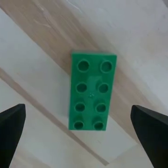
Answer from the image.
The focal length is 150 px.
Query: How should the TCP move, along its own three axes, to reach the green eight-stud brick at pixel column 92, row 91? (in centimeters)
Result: right: 0.9 cm; up: 1.1 cm; forward: 0.8 cm
